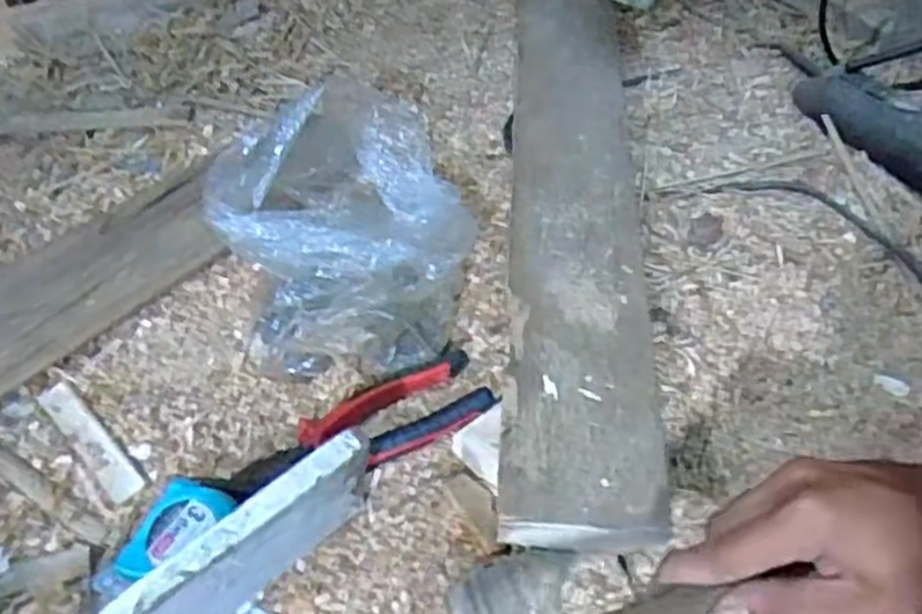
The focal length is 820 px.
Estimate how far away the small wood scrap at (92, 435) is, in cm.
53.0
